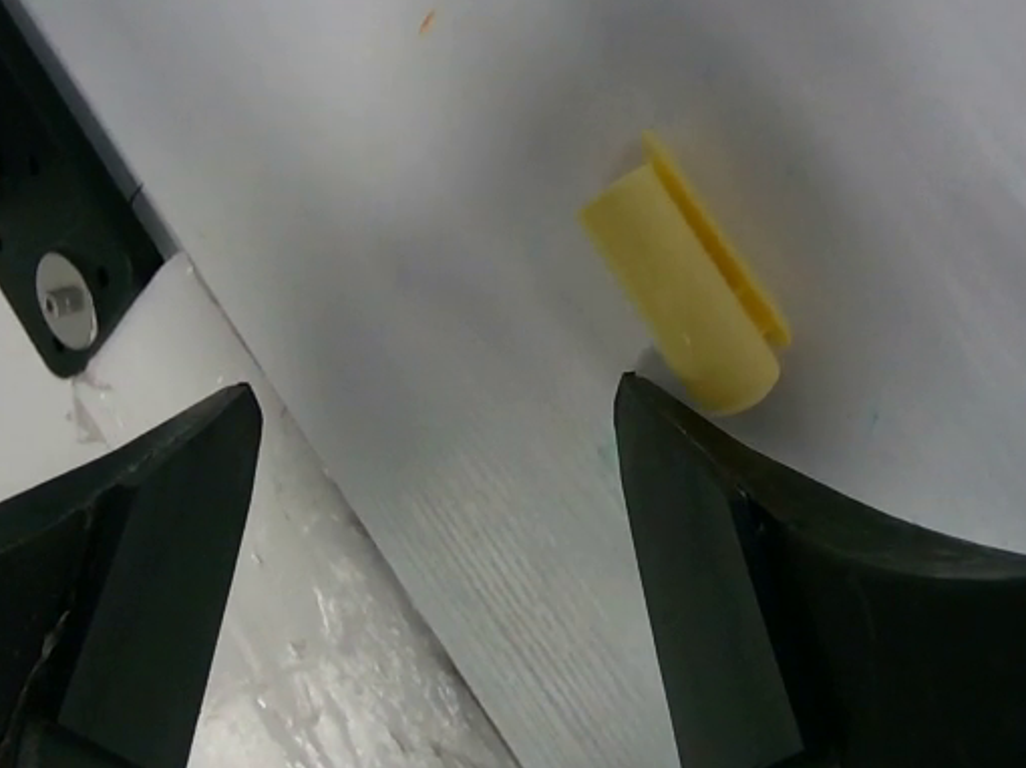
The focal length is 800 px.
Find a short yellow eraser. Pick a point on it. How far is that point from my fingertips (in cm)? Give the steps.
Where the fingertips would meet: at (436, 398), depth ≈ 14.9 cm
Short yellow eraser: at (717, 324), depth ≈ 12.2 cm
Forward = object depth - fingertip depth = 12.2 - 14.9 = -2.7 cm
Right of the fingertips ≈ 4.4 cm
Down from the fingertips ≈ -1.5 cm
Total distance = sqrt(forward^2 + right^2 + down^2) = sqrt((-2.7)^2 + 4.4^2 + (-1.5)^2) = 5.4 cm
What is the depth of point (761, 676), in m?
0.079
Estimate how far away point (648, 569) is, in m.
0.127
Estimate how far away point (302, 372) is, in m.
0.200
